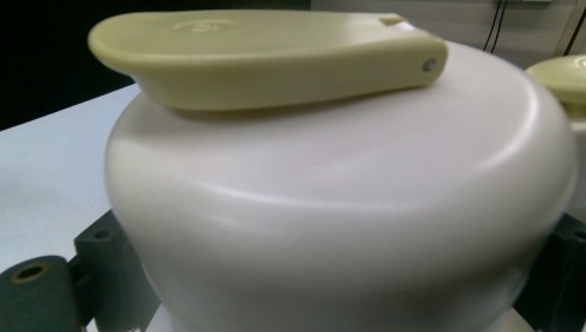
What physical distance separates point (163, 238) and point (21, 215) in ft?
0.731

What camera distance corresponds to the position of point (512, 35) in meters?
1.082

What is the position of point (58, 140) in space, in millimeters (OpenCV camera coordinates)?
(-228, -25, 291)

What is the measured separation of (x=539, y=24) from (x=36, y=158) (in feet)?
4.608

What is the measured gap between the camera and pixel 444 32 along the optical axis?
1.156 m

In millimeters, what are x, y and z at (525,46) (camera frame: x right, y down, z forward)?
(844, -431, 1078)

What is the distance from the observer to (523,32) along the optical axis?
3.481 feet

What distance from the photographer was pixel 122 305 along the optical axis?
0.077 metres

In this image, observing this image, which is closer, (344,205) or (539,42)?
(344,205)

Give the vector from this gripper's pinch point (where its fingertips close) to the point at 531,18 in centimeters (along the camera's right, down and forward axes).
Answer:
(81.7, -51.4, 91.9)

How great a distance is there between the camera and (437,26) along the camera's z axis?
1161mm

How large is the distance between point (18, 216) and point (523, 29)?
141.5cm

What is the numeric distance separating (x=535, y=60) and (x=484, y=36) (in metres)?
0.199

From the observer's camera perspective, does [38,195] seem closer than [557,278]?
No

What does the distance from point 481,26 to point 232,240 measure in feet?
4.458

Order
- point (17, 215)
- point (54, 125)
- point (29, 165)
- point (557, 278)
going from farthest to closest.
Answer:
point (54, 125) → point (29, 165) → point (17, 215) → point (557, 278)

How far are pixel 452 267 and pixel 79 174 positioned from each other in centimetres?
27.5

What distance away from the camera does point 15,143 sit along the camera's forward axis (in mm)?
293

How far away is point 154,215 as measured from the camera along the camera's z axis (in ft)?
0.185

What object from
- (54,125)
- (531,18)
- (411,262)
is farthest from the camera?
(531,18)

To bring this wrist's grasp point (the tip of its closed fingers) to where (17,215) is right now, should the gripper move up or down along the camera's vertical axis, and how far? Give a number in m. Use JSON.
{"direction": "down", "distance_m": 0.028}

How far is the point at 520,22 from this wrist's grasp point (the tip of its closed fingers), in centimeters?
133.2

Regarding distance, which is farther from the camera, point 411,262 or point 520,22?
point 520,22

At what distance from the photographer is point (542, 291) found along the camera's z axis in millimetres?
75

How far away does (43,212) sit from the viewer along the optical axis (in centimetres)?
20.7

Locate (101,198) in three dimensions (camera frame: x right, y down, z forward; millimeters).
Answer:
(-137, 24, 214)

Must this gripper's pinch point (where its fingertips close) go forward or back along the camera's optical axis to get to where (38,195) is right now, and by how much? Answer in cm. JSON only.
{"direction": "forward", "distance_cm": 11.0}
